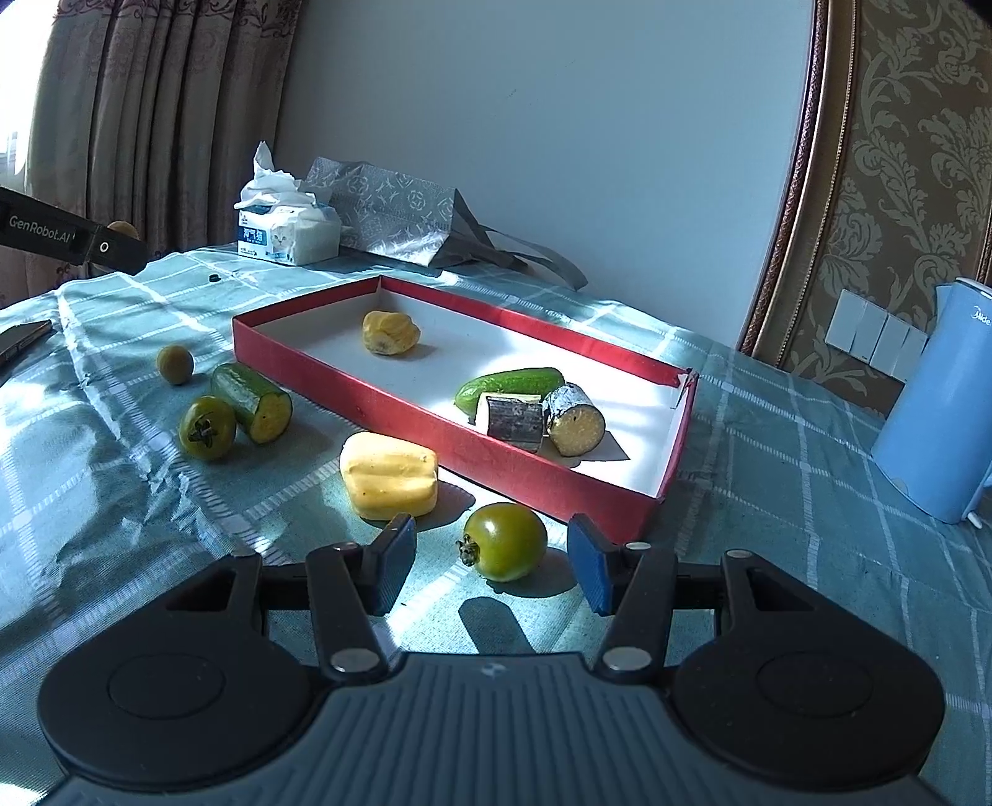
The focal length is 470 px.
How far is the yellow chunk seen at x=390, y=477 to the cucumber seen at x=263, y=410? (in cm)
8.4
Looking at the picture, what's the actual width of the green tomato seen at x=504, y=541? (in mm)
35
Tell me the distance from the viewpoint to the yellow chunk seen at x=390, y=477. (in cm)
21.3
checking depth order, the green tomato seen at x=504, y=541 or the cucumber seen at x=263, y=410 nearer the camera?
green tomato
